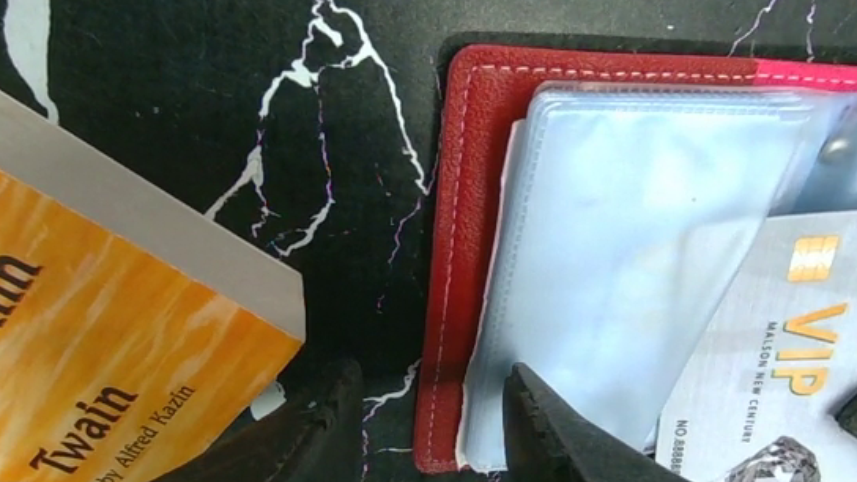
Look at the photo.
1. Tell me the sideways distance I'd have to cover to line up with the pale credit card at (812, 336).
Right 3.4 inches
2. Quick one: fingertip distance to the red card holder at (495, 73)?
~2.5 inches
3. Robot, how far are your fingertips from the orange booklet at (41, 331)?
~2.9 inches
